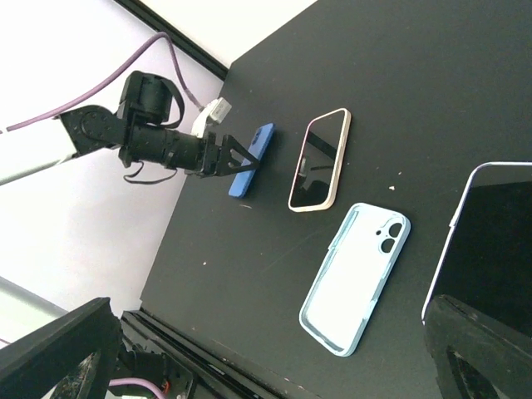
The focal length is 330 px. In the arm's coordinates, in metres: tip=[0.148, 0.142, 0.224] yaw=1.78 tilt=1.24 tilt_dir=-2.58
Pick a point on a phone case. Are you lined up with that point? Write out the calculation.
Phone case: at (355, 269)
Going straight down, the gripper lands at: (508, 386)
Gap right in the picture: about -0.097 m
Gap up in the picture: about 0.116 m
Picture right, in the arm's axes = (cos(yaw), sin(yaw)) = (cos(1.78), sin(1.78)) = (-0.208, 0.978)
Picture up, in the arm's axes = (-sin(yaw), cos(yaw)) = (-0.978, -0.208)
Move = gap right * picture right + gap up * picture up = -0.097 * (-0.208, 0.978) + 0.116 * (-0.978, -0.208) = (-0.093, -0.119) m
New position = tip + move = (0.148, 0.142) + (-0.093, -0.119) = (0.055, 0.023) m
Length of the move = sqrt((-0.093)^2 + (-0.119)^2) = 0.151 m
Lined up (within 0.02 m)? 0.151 >= 0.02, so no
